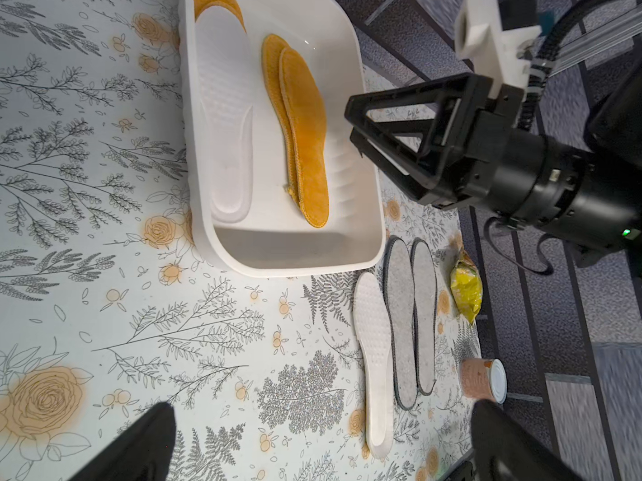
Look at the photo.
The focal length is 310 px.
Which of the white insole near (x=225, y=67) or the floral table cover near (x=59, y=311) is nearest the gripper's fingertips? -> The floral table cover.
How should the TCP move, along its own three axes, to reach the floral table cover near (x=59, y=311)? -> 19.5 cm to the left / 6.0 cm down / 12.0 cm forward.
